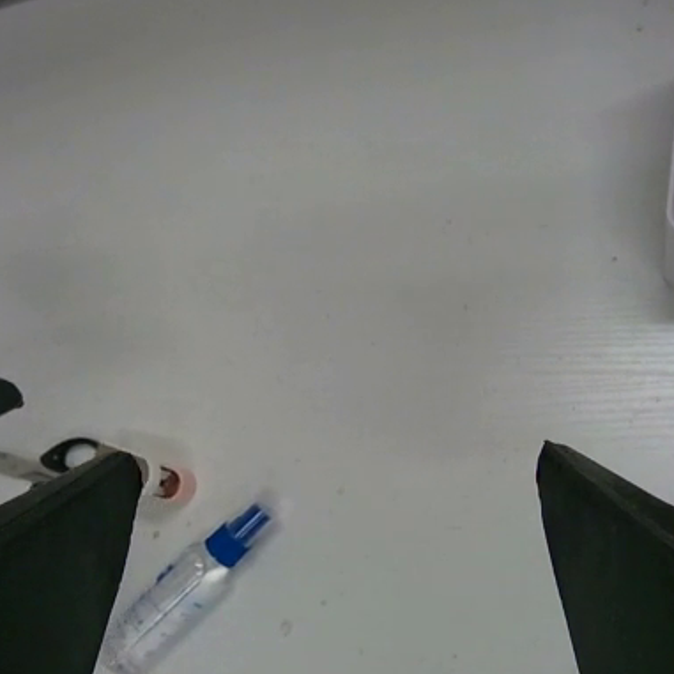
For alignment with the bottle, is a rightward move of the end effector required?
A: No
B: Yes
A
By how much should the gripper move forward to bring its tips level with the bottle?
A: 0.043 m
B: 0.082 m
B
